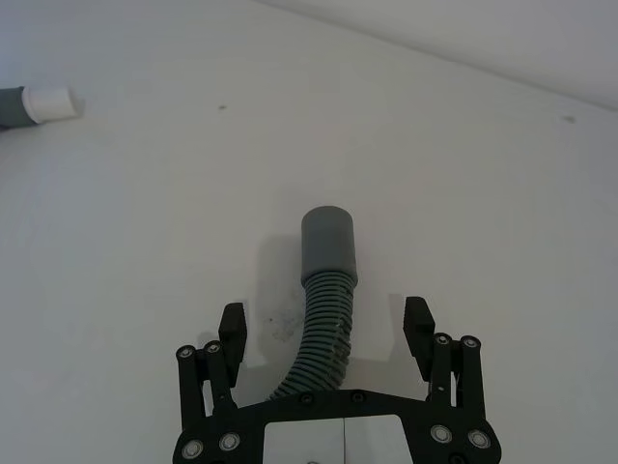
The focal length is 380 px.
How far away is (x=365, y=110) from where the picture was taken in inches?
10.66

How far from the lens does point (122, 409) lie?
0.508ft

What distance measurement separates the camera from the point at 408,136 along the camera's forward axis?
259 millimetres

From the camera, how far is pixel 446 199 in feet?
0.766

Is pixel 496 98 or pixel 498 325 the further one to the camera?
pixel 496 98

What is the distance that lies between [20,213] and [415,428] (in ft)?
0.742

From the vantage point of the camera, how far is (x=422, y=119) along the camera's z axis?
269 mm

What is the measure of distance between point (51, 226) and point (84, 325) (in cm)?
6.6

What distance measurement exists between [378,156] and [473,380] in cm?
15.5

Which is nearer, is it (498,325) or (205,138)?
(498,325)

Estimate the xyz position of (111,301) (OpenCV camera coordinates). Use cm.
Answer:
(-9.4, 3.3, 17.8)

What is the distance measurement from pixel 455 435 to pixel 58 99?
11.63 inches

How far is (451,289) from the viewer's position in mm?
202

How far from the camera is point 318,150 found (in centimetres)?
24.5

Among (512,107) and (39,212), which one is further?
(512,107)

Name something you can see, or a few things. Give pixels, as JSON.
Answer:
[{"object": "ribbed pipe", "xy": [328, 246]}]

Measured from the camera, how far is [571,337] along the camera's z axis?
0.629 ft

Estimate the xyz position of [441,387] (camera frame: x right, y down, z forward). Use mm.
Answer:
(44, 52, 126)
